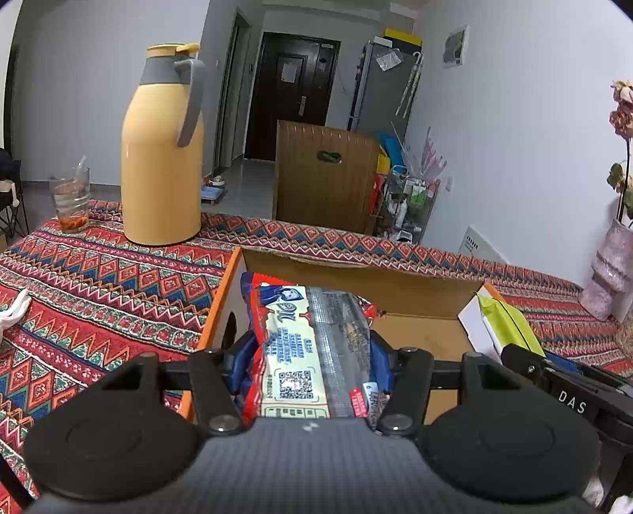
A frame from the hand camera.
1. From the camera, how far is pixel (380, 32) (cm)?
337.1 centimetres
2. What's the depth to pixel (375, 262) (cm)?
50.1 centimetres
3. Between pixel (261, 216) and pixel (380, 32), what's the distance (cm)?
351.4 centimetres
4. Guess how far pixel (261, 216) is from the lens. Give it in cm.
255.8 centimetres
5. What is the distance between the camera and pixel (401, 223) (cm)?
201.4 centimetres
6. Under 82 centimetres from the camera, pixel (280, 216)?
no
